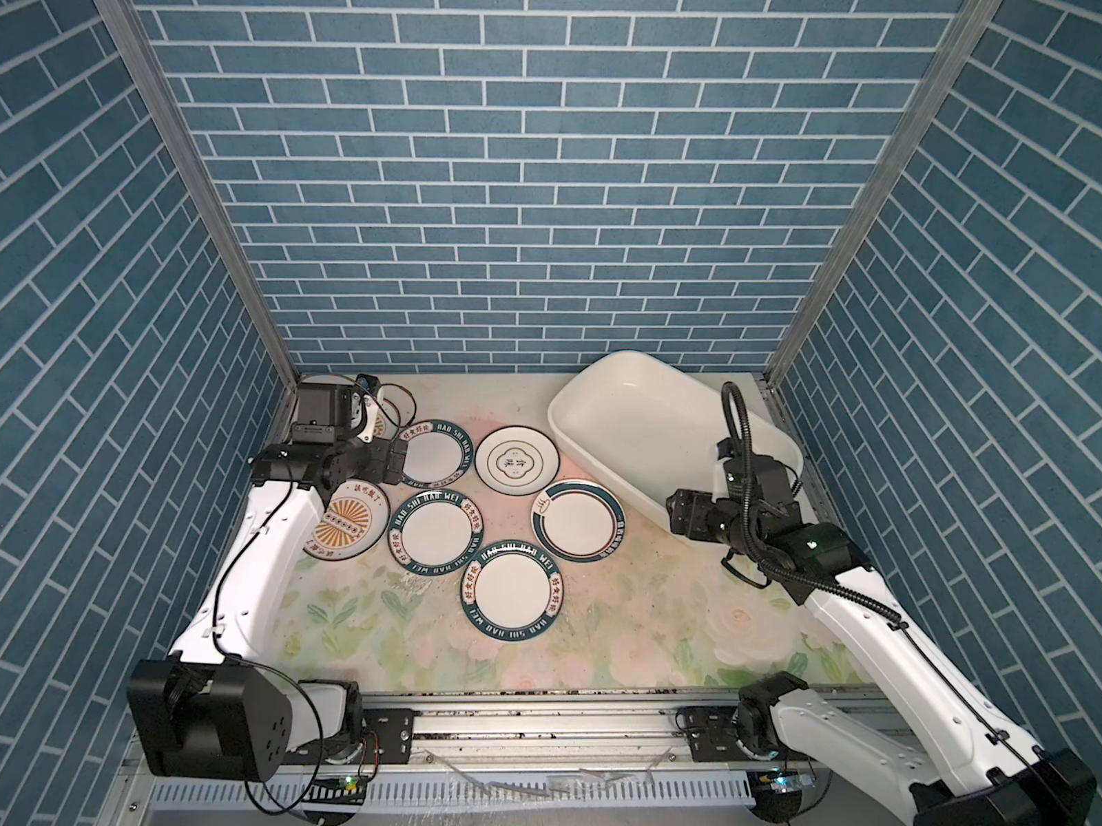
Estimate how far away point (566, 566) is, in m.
0.92
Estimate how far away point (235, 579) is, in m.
0.45
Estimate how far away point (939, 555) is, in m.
0.79
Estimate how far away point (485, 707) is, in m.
0.79
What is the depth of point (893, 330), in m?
0.89
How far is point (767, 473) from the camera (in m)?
0.57
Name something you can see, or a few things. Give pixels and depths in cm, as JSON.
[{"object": "white plate grey emblem", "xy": [515, 459], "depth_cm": 107.4}]
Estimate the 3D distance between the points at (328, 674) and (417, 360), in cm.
71.2
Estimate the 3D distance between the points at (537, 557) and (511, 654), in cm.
17.2
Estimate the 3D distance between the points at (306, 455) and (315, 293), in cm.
66.4
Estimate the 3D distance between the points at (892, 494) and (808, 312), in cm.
42.5
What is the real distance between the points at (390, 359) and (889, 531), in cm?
108.4
